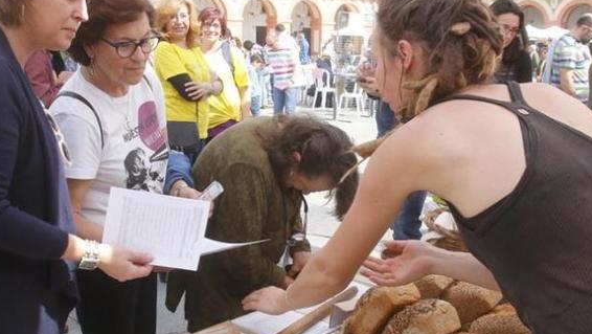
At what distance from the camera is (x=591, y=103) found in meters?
6.99

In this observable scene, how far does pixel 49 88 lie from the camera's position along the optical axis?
11.4 ft

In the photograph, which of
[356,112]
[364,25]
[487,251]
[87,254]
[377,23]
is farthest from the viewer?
[364,25]

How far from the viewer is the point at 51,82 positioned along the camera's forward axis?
137 inches

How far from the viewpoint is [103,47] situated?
200 centimetres

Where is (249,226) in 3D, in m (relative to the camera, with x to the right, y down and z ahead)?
(-0.15, 0.20, 2.24)

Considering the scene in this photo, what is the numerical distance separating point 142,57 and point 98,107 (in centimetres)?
20

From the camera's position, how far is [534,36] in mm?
21383

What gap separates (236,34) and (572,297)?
3656 cm

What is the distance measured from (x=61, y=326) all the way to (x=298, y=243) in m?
1.03

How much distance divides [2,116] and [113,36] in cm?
61

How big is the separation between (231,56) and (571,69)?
11.4ft

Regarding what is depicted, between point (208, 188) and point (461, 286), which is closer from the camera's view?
point (461, 286)

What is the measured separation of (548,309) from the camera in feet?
3.40

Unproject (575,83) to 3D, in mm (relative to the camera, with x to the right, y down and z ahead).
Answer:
(2855, -853, 6807)

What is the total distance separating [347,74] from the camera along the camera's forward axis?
15.0 m

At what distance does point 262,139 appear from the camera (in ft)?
7.61

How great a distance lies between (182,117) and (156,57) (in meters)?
0.46

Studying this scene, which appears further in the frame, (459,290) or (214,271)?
(214,271)

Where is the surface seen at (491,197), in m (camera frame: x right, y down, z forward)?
(0.30, 0.05, 1.03)

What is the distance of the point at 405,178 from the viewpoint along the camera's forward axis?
1.15 meters

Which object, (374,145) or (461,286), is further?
(461,286)

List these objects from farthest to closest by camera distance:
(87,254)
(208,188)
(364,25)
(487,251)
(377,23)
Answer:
(364,25) → (208,188) → (87,254) → (377,23) → (487,251)
